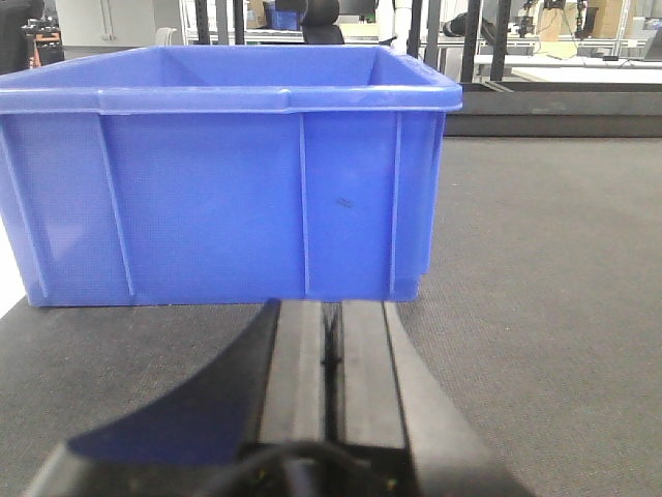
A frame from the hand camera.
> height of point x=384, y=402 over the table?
16.0 centimetres
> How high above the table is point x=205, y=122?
14.7 centimetres
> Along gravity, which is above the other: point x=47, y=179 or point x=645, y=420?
point x=47, y=179
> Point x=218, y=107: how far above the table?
16.0 centimetres
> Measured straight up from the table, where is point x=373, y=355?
15.9 centimetres
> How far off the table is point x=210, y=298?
0.0 centimetres
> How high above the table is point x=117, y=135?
13.8 centimetres
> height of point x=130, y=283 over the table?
2.0 centimetres
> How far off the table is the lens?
21.5 centimetres
